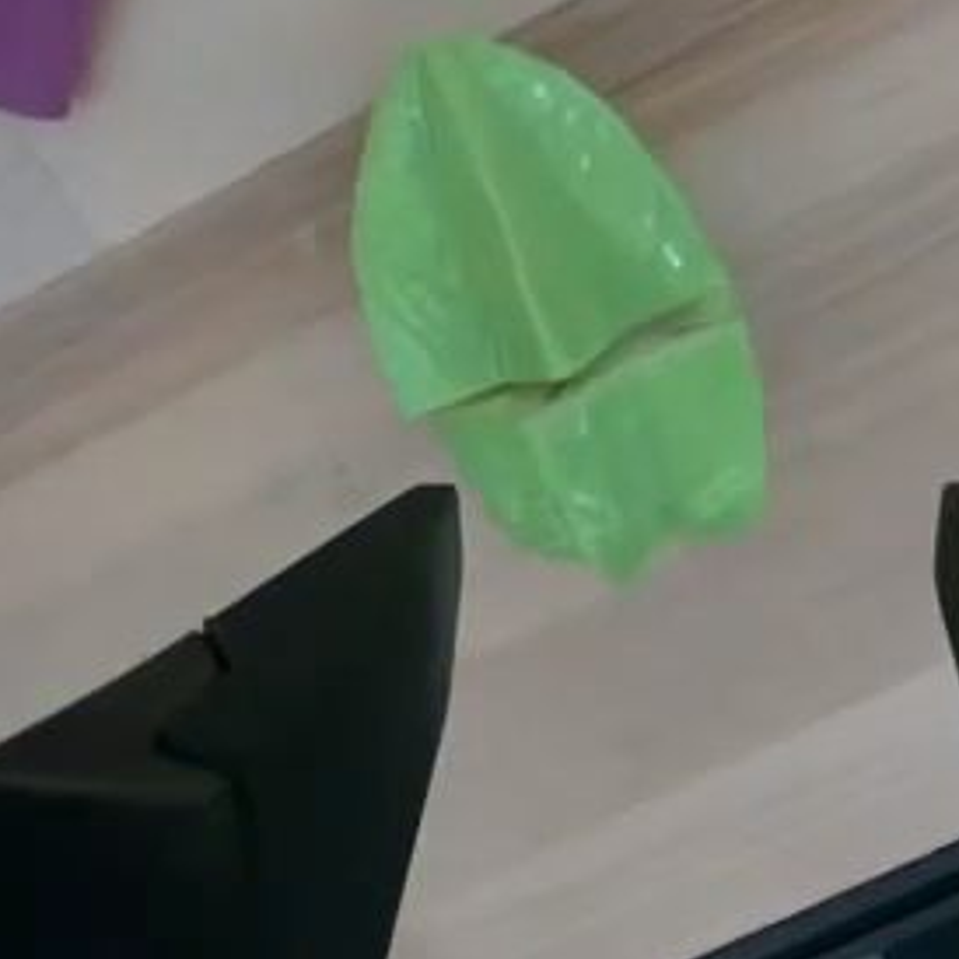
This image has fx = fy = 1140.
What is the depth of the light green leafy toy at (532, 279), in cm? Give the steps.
Physical size ≈ 7.1 cm
Endpoints: (417, 49), (664, 543)
Apparent size = √((664 − 417)² + (543 − 49)²) = 552 px
Depth = focal length × physical size / apparent size = 1140 × 7.1 / 552 = 14.7 cm
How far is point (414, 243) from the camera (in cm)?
14.5
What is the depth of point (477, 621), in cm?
20.1
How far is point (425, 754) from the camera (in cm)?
9.2
